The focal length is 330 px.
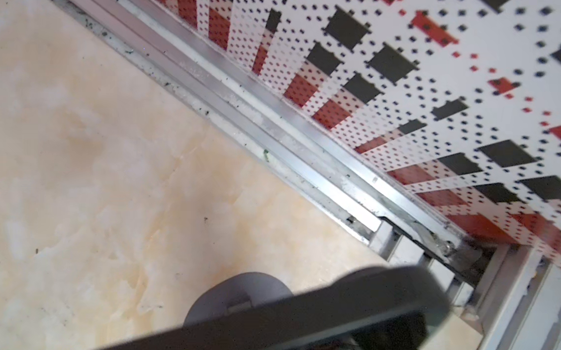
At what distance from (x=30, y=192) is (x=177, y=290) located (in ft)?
0.364

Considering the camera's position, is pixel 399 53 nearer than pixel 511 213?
Yes

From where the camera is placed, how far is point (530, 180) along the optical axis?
0.691 feet

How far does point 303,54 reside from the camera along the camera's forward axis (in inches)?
9.03

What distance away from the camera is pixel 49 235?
7.50 inches

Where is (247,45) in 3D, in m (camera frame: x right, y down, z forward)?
(-0.027, -0.092, 0.259)

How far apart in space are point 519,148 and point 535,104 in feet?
0.113

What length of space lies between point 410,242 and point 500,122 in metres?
0.111

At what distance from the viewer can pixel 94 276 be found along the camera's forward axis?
0.194 m

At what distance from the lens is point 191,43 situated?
0.278 m

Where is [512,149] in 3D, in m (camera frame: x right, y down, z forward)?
(0.121, -0.012, 0.198)

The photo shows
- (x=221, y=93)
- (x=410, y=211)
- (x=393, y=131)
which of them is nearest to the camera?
(x=393, y=131)

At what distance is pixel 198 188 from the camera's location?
21.7cm

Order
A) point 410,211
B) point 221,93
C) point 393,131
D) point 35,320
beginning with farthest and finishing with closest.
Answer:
1. point 410,211
2. point 221,93
3. point 393,131
4. point 35,320

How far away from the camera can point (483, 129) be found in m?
0.198

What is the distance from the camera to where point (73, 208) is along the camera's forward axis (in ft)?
0.643

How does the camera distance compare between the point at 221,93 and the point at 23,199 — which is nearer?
the point at 23,199

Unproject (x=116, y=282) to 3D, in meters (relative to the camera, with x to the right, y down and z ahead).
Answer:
(-0.104, 0.064, 0.197)

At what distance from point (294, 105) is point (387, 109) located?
0.087 metres

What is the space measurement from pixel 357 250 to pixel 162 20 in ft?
0.760

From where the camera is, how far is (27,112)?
0.644 feet

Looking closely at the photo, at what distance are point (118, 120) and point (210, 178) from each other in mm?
70
